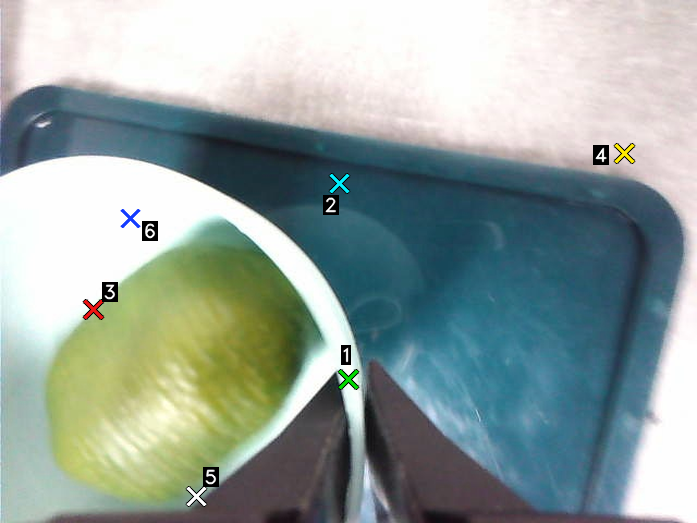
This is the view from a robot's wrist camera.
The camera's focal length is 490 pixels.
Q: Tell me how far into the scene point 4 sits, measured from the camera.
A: Approx. 169 mm.
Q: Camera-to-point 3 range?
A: Approx. 132 mm.
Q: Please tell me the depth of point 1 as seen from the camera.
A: Approx. 102 mm.
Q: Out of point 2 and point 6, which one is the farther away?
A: Point 2.
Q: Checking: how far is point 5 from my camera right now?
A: Approx. 128 mm.
